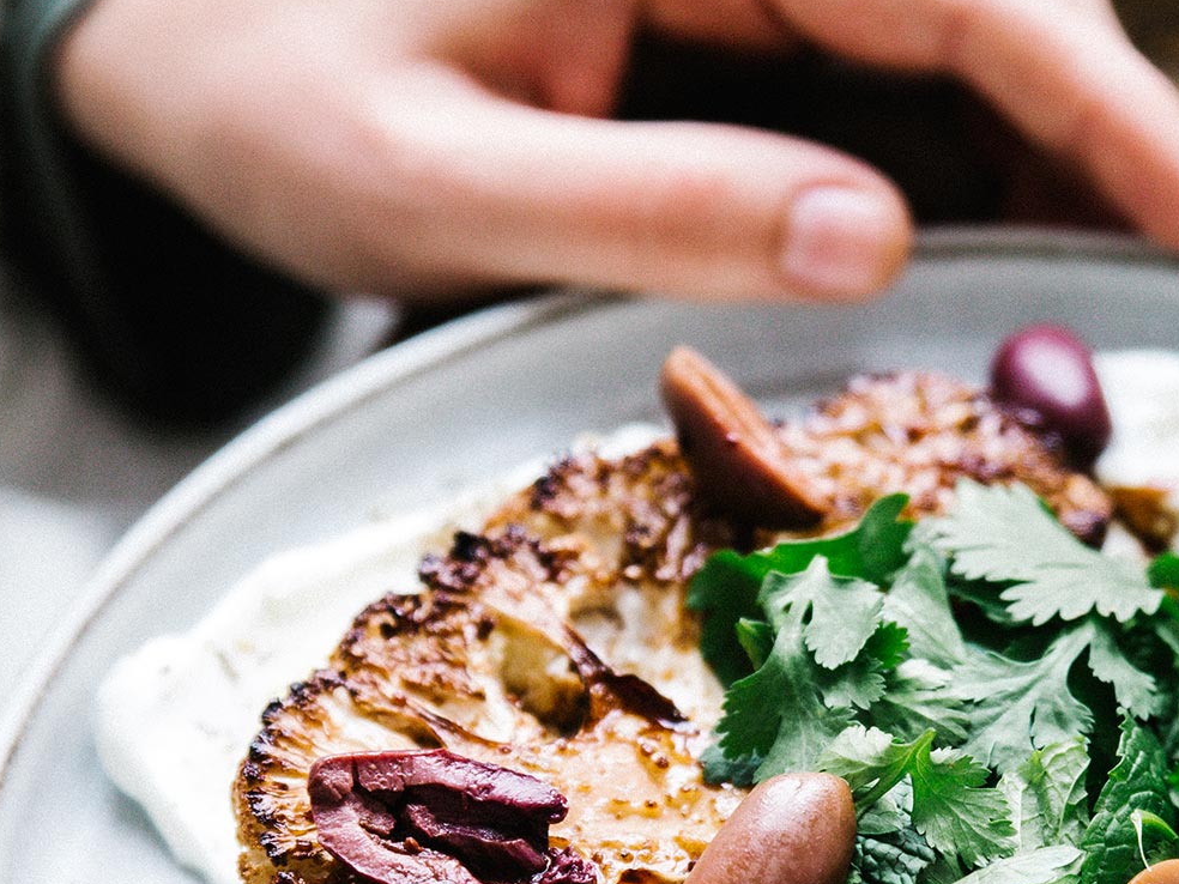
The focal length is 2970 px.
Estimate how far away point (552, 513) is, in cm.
38.0
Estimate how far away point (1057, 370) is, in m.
0.407
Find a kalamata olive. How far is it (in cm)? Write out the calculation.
Location: (436, 822)
Edges: (312, 800), (586, 864)
Span in pixels = √((586 - 312)² + (864 - 800)²) = 281 px
Real span ≈ 3.2 cm
Distance from the camera = focal length · real span / span in pixels = 2970 · 3.2 / 281 = 33.8 cm
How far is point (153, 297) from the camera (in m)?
0.500
